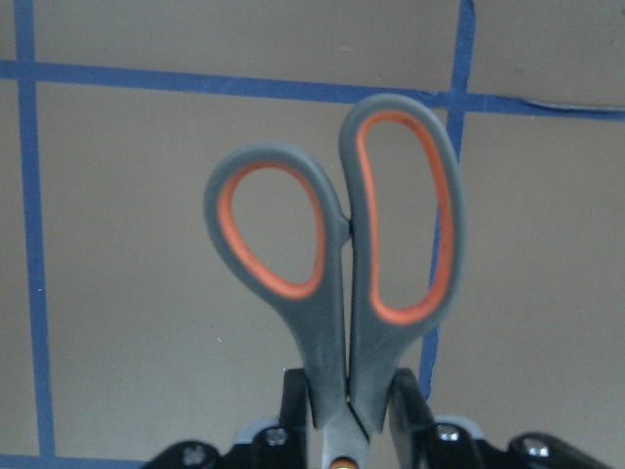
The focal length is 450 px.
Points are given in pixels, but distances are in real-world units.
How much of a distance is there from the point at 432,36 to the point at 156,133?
0.162 meters

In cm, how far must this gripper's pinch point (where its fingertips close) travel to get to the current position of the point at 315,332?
3.6

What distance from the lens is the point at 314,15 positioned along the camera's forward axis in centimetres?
24.5

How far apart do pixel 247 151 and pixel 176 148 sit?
7.0 cm

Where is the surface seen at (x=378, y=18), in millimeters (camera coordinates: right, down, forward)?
(35, -119, 247)

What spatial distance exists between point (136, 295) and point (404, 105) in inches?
7.45

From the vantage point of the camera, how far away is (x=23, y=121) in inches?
9.90

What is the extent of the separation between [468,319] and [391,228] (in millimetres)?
76

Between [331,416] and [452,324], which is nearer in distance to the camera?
[331,416]

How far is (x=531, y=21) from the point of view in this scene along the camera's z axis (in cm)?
24.9

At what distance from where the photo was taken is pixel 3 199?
259 mm

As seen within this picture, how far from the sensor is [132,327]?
27.8 cm

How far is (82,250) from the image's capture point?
0.266 metres

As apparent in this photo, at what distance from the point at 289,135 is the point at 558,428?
0.256 meters

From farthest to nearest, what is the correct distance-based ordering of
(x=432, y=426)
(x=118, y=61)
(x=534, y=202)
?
(x=534, y=202) → (x=118, y=61) → (x=432, y=426)

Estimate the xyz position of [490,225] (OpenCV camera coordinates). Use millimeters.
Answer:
(105, -6, 269)

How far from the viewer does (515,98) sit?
0.840 ft

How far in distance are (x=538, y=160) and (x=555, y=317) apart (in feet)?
0.321

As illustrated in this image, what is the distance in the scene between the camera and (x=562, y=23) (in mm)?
249

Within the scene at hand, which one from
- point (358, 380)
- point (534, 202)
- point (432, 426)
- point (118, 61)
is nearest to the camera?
point (432, 426)

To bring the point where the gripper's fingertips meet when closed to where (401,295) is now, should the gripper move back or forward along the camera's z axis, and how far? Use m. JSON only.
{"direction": "forward", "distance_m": 0.115}

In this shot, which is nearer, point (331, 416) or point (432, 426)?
point (432, 426)

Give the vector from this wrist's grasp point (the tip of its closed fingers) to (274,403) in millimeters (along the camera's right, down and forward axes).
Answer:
(-37, 50, 131)

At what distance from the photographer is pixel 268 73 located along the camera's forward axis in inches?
9.86

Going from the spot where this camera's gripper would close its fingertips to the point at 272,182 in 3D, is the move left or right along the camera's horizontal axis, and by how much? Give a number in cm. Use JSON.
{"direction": "left", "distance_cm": 3.6}

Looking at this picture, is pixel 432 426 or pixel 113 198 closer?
pixel 432 426

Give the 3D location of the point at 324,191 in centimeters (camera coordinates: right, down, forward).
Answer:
(0.3, -1.4, 14.0)
